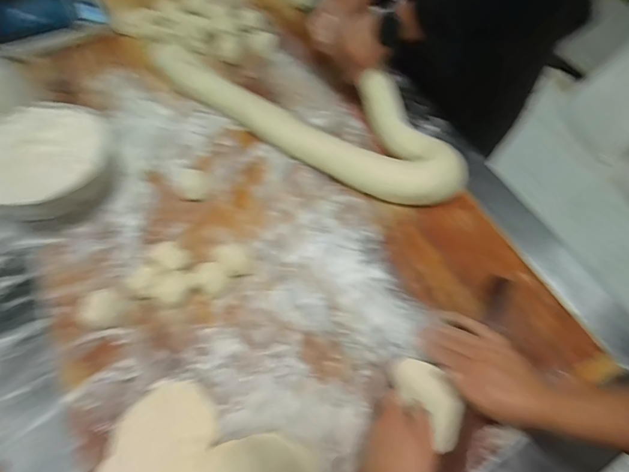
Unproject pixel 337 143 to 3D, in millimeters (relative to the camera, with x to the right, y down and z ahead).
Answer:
(39, -155, 635)

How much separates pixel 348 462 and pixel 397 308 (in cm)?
20.0

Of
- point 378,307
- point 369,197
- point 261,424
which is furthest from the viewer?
point 369,197

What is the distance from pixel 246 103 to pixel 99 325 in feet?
1.406

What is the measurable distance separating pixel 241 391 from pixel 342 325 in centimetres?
15.5

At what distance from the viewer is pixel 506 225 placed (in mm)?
604

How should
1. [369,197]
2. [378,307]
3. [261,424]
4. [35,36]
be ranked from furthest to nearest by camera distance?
[35,36], [369,197], [378,307], [261,424]

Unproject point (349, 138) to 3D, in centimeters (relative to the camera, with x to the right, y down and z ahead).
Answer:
(6.5, -18.0, 69.8)

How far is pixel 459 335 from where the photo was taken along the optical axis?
0.484 metres

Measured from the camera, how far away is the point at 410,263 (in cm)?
57.0

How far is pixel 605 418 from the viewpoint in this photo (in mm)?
362

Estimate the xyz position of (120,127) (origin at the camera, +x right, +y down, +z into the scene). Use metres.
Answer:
(-0.347, -0.195, 0.676)

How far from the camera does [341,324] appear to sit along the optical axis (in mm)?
518

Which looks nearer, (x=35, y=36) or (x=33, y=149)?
(x=33, y=149)

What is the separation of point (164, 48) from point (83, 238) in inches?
16.06

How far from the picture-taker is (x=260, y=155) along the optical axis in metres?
0.662

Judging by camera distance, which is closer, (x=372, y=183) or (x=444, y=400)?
(x=444, y=400)

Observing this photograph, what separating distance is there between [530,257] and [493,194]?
11.8 centimetres

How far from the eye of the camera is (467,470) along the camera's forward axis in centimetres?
43.3

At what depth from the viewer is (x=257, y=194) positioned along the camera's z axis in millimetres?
621

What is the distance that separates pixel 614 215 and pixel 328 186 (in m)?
1.690

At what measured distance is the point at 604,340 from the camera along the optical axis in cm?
52.4
